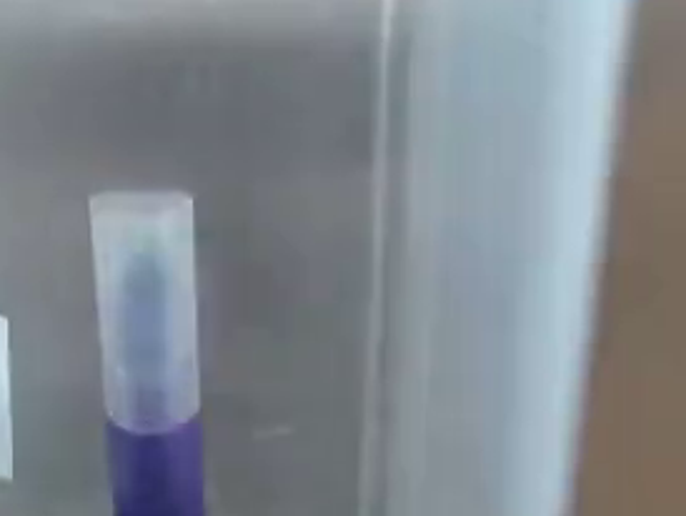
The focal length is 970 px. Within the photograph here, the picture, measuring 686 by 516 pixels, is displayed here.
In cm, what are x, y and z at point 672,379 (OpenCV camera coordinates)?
(8.1, 3.0, 25.3)

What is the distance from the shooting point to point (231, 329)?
0.237 metres

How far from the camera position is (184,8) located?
0.215 m

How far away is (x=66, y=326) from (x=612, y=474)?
145 millimetres

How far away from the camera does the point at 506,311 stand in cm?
24.3

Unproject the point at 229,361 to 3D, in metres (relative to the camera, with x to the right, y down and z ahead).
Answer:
(-0.029, 0.026, 0.239)

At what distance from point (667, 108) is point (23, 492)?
0.604 feet

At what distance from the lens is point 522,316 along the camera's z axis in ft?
0.799

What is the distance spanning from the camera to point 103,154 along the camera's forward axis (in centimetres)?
22.2

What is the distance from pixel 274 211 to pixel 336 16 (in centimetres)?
4.7

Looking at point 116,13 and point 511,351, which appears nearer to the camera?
point 116,13

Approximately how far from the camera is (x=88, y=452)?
24.3cm

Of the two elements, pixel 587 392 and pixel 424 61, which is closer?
pixel 424 61

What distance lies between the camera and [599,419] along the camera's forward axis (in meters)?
0.254

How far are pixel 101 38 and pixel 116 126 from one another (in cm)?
2.0

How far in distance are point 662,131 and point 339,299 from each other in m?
0.084

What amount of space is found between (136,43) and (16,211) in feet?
0.161

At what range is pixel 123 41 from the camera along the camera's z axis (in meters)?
0.215

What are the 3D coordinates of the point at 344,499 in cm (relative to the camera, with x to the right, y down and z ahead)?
(0.0, 6.3, 25.3)

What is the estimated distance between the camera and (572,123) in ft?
0.758
